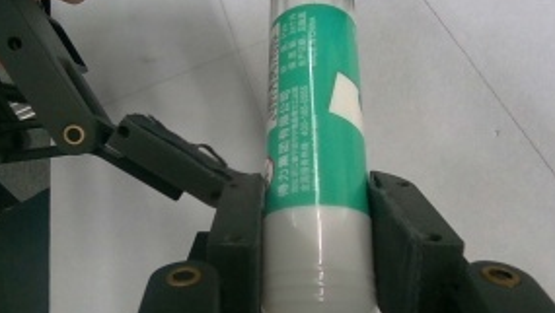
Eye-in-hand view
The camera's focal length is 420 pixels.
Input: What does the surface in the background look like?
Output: Pale and flat, with thin lines
Input: depth from camera for the green-and-white glue stick at [314, 115]
Output: Looks like 3.3in.
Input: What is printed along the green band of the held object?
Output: Light-coloured lettering
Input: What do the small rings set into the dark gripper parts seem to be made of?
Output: Brass-coloured metal
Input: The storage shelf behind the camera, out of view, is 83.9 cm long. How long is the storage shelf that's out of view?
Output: 83.9 cm
Input: How far do you reckon the surface at [341, 41] is from the green-and-white glue stick at [314, 115]?
Output: It comes to 0.8in.
Input: Can you tell how far the surface at [507, 8] is from the camera?
Output: Somewhere near 7.5in.
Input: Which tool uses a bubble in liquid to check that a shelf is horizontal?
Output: A spirit level
